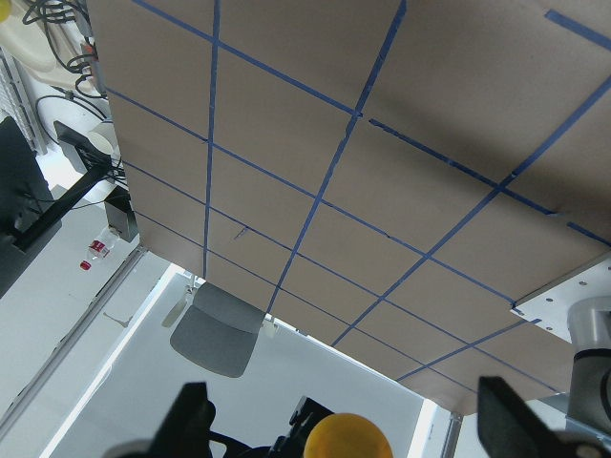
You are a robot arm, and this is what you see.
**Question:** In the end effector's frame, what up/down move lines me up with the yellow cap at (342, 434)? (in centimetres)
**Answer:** Down by 5.8 cm

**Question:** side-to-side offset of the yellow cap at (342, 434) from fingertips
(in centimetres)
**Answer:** Right by 0.6 cm

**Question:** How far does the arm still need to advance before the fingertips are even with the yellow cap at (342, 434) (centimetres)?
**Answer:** 6.8 cm

